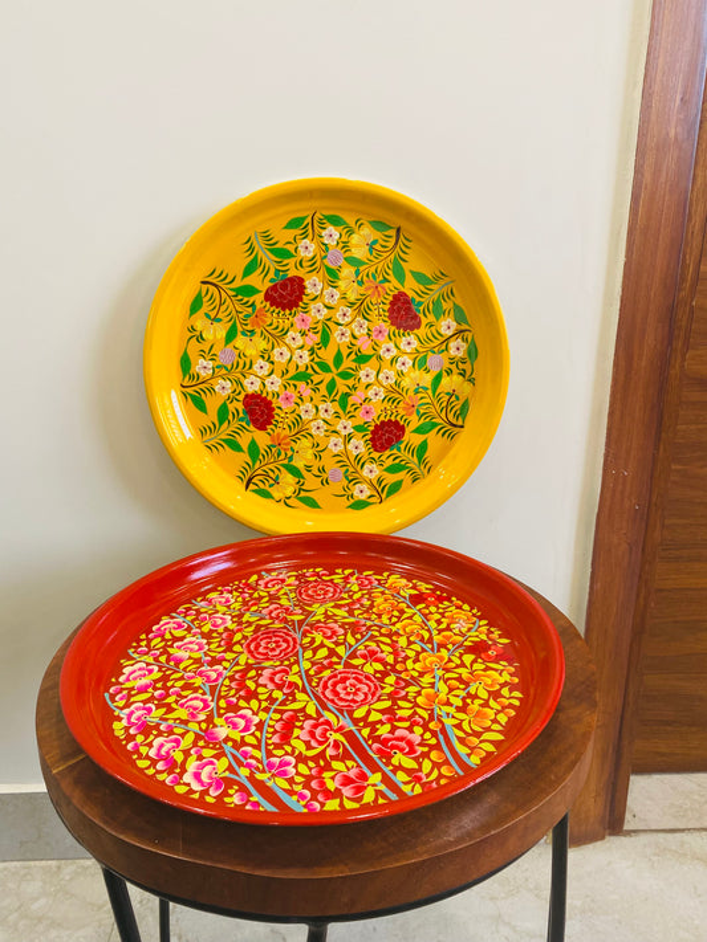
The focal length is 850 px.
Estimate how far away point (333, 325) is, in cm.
86.9
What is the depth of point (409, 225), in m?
0.85
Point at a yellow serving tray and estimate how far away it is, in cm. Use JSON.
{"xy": [325, 359], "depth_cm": 87.7}
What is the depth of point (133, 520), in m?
0.93
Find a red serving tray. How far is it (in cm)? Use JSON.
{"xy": [312, 680], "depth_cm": 65.5}
